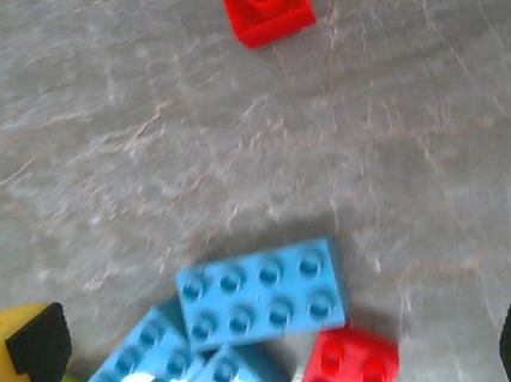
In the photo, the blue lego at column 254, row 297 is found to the left of the gripper.
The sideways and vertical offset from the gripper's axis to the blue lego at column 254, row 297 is 0.4 in to the left and 2.3 in down.
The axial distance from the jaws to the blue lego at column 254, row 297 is 2.7 in.
